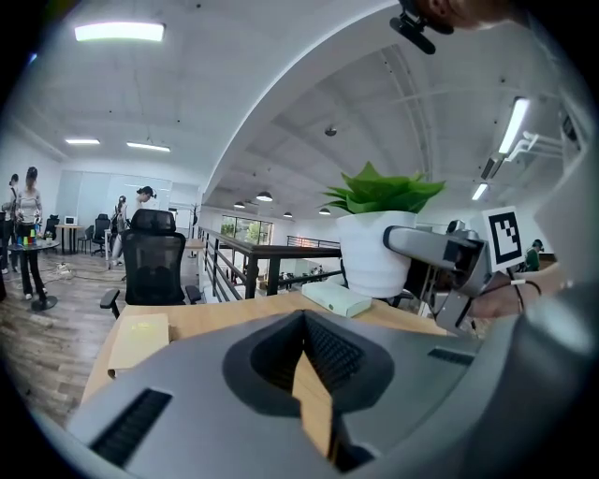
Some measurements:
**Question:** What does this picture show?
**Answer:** It shows a wide-angle gripper view of a desk in an open office with people in the background.

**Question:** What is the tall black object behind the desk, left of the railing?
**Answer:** It is a black office chair.

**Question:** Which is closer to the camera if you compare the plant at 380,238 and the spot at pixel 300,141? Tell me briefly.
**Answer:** Looks like the plant at 380,238.

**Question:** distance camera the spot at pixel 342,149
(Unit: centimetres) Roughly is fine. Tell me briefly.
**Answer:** Around 343 cm.

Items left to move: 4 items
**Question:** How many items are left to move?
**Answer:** 4 items

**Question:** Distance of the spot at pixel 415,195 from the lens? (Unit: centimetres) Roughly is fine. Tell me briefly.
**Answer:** About 12 cm from the camera.

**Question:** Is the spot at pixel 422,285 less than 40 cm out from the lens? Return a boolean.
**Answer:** true

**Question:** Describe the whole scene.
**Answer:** A grey gripper reaches over a wooden desk in a bright, open office, with a green plant in a white pot near another gripper. A black office chair stands behind the desk next to a dark railing. Several people are standing on the left side of the room, which has a wood-look floor and a white ceiling.

